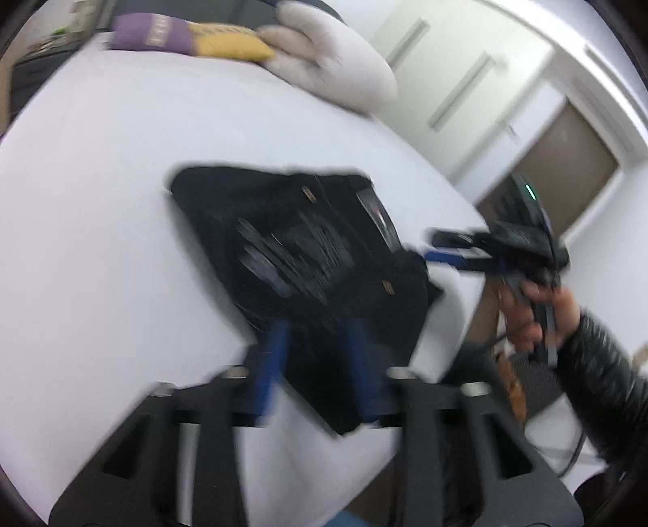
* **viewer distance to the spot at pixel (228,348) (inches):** 8
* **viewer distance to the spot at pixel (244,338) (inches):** 8
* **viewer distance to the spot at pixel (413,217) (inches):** 24
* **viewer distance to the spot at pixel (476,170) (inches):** 94
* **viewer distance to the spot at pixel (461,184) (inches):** 101
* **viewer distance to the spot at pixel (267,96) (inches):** 27
